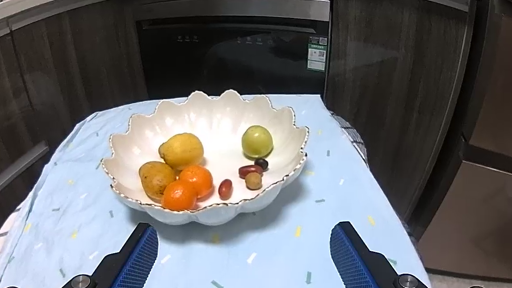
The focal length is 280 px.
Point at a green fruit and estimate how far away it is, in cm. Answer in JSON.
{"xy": [258, 142], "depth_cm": 40.3}
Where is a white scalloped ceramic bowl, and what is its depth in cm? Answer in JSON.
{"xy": [220, 120], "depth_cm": 47.7}
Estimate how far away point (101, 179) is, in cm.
39.8
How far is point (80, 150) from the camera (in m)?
0.459
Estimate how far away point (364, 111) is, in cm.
63.0
